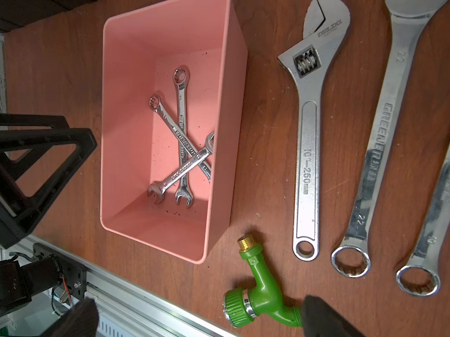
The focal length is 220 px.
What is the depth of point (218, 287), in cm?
29.8
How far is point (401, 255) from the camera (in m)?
0.200
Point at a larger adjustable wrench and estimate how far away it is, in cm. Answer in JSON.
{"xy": [306, 60], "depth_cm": 21.2}
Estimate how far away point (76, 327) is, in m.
0.077
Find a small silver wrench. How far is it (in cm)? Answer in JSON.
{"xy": [157, 188], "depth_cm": 32.5}
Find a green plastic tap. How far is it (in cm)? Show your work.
Location: (246, 303)
Edges: (223, 310), (275, 279)
Apparent span = sqrt((275 - 223)^2 + (310 - 279)^2) = 61 px
Actual span ≈ 6.9 cm
Depth = focal length * actual span / apparent span = 220 * 6.9 / 61 = 24.9 cm
